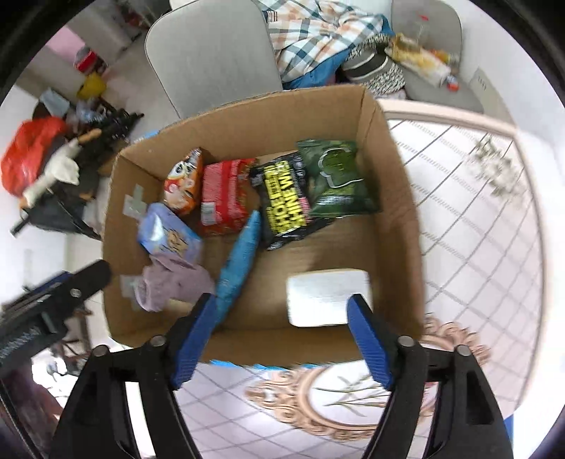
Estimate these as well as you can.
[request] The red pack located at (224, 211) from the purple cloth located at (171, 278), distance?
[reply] Roughly 104 millimetres in a straight line.
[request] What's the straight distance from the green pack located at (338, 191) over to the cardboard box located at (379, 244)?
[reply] Best guess: 85 millimetres.
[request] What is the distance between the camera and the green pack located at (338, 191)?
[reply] I'd say 212 millimetres.
